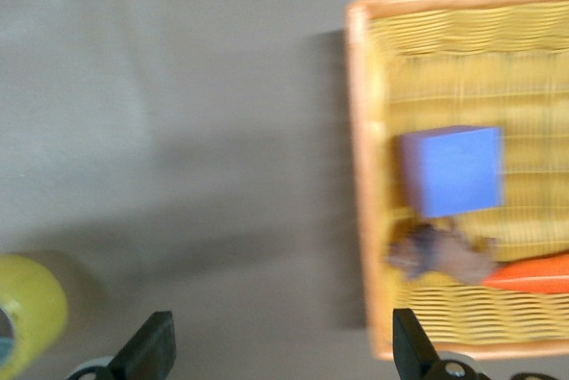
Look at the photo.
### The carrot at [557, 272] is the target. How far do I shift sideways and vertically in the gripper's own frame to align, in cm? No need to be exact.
24cm right, 4cm down

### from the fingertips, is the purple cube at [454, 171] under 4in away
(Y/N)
N

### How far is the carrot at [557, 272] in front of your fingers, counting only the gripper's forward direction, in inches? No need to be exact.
about 6in

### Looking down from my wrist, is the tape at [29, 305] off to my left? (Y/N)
Y

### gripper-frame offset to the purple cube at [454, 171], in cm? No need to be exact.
12cm right, 5cm up, 12cm forward

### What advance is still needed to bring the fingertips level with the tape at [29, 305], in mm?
about 164mm

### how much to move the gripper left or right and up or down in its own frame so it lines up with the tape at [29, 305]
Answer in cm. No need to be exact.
24cm left, 7cm down

